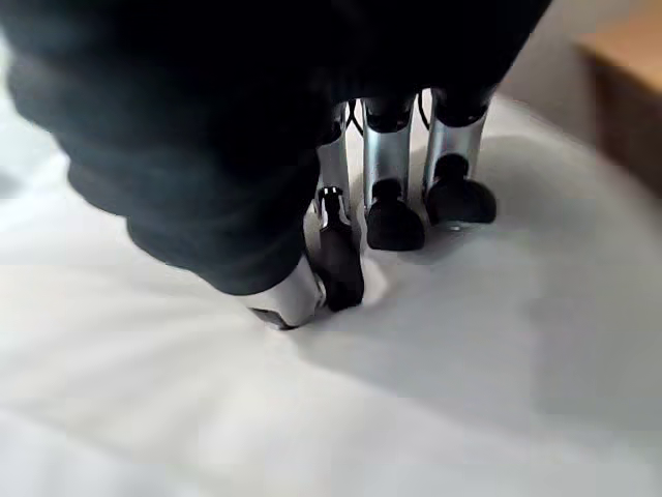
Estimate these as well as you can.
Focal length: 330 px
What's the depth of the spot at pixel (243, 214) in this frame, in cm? 8.1 cm
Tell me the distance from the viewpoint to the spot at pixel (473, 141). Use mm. 134 mm
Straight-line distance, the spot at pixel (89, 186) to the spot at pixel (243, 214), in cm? 3.5 cm
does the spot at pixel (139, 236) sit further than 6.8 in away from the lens No
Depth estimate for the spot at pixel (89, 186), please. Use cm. 7.4 cm
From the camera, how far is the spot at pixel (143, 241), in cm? 10.2 cm
